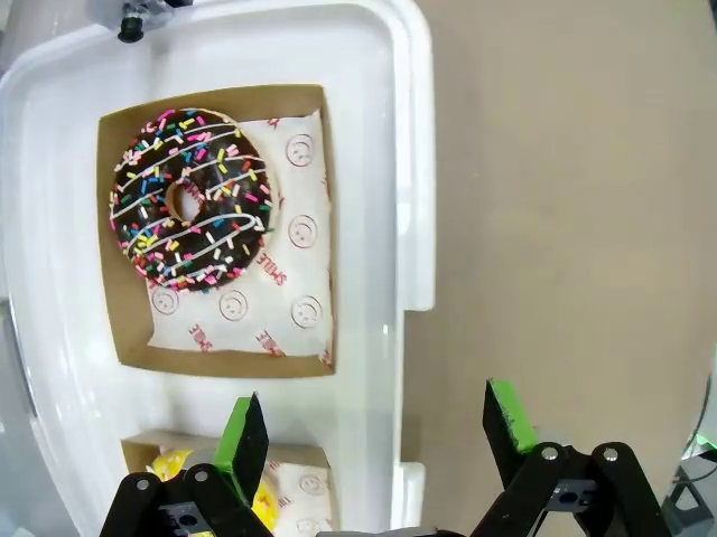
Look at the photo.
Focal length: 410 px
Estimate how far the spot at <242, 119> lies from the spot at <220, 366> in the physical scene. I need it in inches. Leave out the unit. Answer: 5.4
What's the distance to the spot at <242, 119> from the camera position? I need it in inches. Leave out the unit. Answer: 8.1
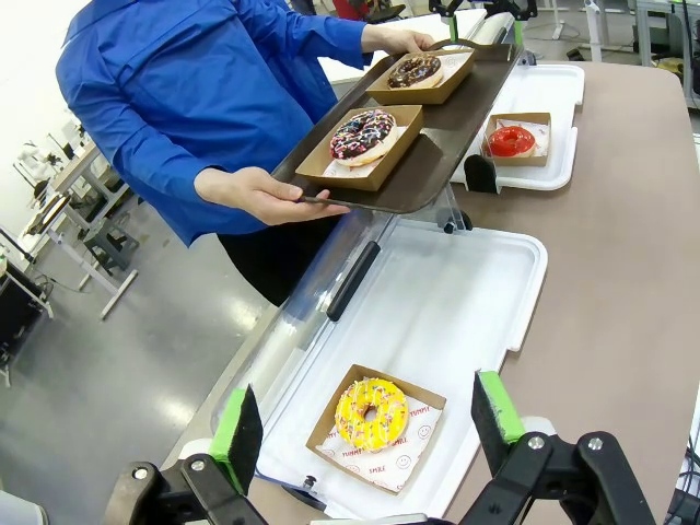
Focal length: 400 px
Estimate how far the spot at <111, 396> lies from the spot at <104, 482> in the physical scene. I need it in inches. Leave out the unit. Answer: 23.5
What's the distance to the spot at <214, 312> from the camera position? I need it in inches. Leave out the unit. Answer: 87.8
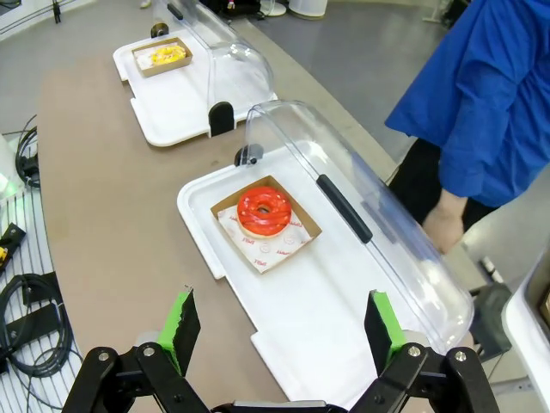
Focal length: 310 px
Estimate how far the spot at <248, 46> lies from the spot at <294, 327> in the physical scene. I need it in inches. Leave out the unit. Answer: 20.0
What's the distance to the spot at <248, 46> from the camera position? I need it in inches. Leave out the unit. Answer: 21.4
